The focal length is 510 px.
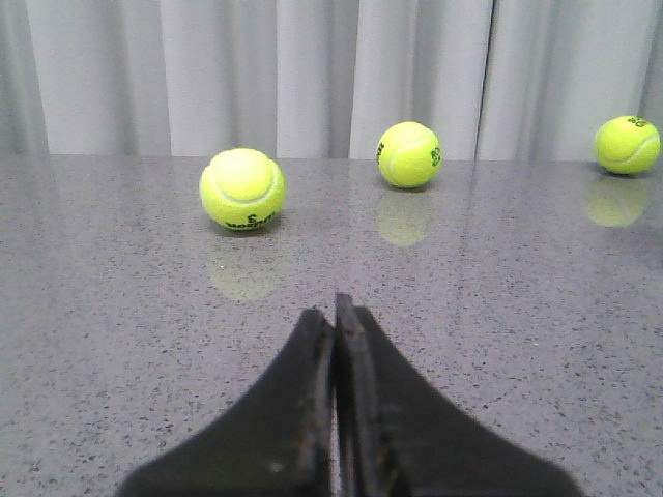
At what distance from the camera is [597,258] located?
38.0 centimetres

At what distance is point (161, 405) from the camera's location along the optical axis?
231 mm

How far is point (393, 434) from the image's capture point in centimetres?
6.8

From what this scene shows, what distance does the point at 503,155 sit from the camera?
0.655 meters

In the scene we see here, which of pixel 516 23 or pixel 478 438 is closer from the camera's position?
pixel 478 438

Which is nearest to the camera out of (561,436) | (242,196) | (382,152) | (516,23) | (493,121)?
(561,436)

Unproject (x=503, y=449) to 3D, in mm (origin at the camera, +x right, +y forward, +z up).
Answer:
(22, 65, -29)

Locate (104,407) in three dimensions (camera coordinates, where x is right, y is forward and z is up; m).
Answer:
(-0.102, 0.229, -0.081)

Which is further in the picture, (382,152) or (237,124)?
(237,124)

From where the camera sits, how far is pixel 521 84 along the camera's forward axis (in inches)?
24.50

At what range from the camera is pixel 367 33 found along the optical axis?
59.5 cm

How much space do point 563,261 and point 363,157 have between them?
33.0 centimetres

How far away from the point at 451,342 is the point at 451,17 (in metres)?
0.444

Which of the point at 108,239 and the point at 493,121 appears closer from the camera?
the point at 108,239

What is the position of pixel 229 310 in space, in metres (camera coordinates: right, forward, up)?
(-0.062, 0.307, -0.051)

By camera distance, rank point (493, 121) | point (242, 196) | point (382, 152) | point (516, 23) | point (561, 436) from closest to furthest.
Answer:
point (561, 436) < point (242, 196) < point (382, 152) < point (516, 23) < point (493, 121)

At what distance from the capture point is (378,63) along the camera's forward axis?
2.005 ft

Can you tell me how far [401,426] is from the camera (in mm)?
70

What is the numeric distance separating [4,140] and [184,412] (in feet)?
1.953

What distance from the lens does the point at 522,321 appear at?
29.7 centimetres

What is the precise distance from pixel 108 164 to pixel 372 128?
1.069 feet

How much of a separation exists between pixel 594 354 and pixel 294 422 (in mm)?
247
